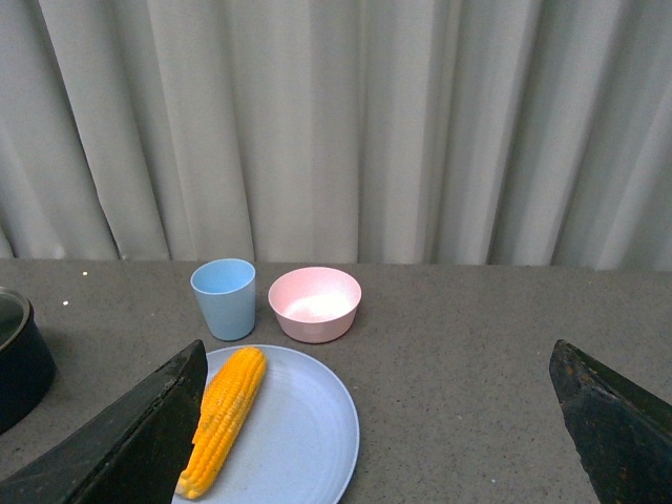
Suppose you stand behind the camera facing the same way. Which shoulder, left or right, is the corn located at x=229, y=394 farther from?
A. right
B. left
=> A
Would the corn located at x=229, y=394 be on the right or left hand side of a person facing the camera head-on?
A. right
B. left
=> A
